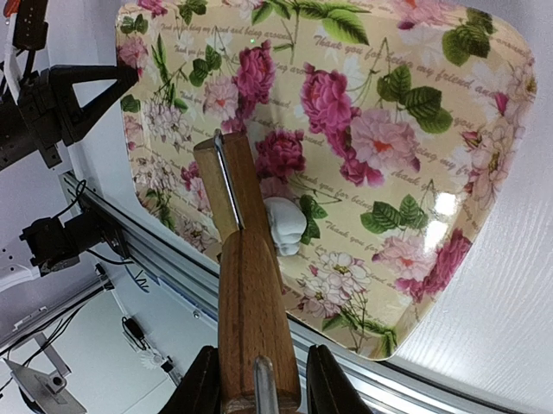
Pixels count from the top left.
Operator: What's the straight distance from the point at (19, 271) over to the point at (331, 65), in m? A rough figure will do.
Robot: It's about 0.49 m.
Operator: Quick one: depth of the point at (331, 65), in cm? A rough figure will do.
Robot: I'd estimate 13 cm.
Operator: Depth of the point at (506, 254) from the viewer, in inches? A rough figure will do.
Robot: It's about 4 in away.
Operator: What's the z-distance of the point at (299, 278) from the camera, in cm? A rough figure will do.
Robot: The point at (299, 278) sits about 21 cm away.
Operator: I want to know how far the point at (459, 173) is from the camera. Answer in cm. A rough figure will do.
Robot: Its depth is about 11 cm.
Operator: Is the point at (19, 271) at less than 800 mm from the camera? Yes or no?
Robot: yes
